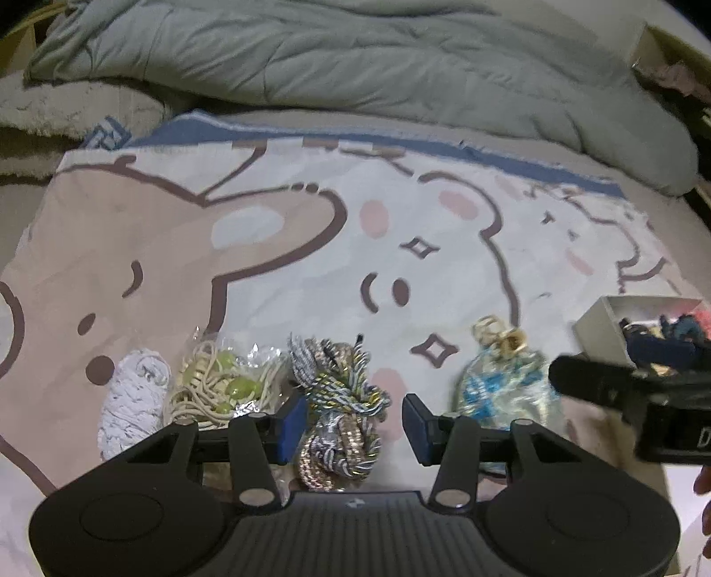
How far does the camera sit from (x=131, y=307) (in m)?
0.223

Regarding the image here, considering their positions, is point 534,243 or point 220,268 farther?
point 534,243

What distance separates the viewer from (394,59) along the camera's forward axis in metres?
0.437

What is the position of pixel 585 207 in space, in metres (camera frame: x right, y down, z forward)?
(0.362, -0.184, 0.406)

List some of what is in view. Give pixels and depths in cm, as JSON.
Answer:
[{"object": "cartoon-bear blanket", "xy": [284, 248], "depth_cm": 26.9}, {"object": "small brocade pouch", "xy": [502, 384], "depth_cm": 20.6}, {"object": "box", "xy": [597, 322], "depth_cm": 24.9}, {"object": "rumpled grey-green quilt", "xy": [356, 66], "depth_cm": 42.1}, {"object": "white crocheted roll", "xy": [131, 393], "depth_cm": 15.8}]

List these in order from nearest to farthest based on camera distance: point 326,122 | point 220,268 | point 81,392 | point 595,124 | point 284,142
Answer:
point 81,392, point 220,268, point 284,142, point 326,122, point 595,124

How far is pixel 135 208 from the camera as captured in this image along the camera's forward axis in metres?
0.268

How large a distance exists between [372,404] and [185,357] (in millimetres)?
135

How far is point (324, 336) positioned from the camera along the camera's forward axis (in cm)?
23.3

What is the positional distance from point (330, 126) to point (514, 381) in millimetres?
424

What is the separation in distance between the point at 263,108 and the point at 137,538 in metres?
0.584

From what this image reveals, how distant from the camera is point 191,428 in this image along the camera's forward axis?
0.089 meters

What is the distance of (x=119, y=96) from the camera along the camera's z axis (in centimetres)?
30.6

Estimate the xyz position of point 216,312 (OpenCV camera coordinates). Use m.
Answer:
(-0.104, -0.009, 0.234)

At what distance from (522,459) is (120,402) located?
0.196 m

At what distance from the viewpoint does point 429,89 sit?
0.465 meters

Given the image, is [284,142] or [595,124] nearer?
[284,142]

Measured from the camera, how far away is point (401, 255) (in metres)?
0.282
